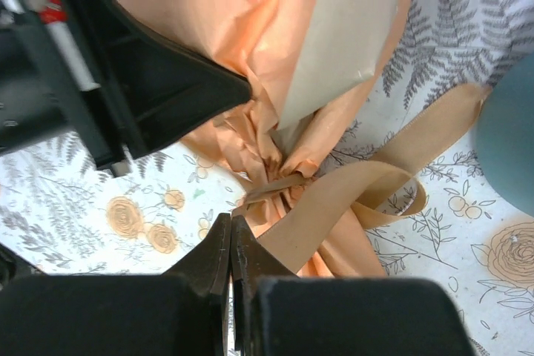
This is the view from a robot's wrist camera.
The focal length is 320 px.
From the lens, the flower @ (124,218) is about 11 in away.
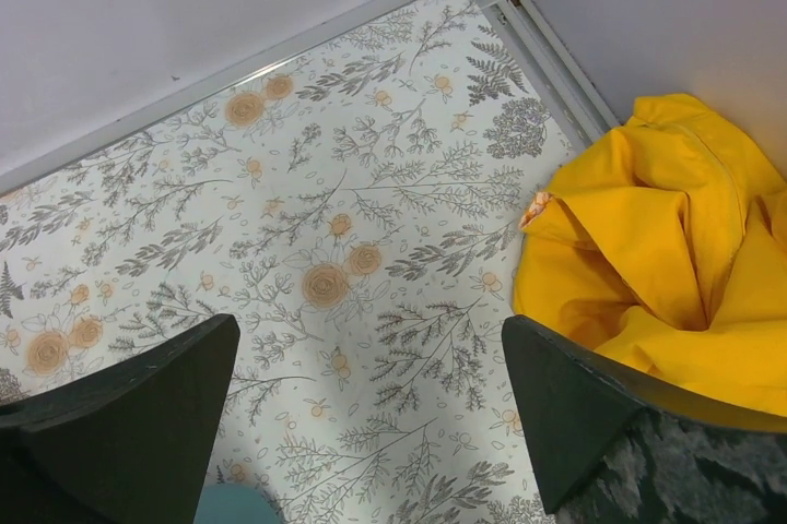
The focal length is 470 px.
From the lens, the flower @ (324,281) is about 16 in away.
